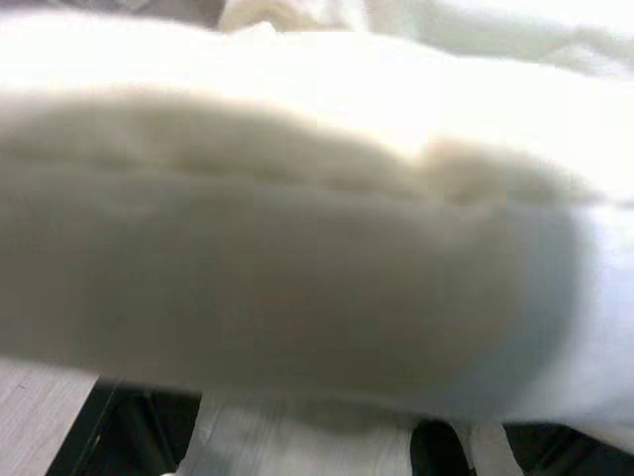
Can you tell if the surface at (252,228) is more than 30 mm away from the camera? Yes or no?
yes

What's the 3D distance the surface at (142,214) to the surface at (252,228), in mm?
19

How far does the camera sit from the surface at (593,443), in mm?
69

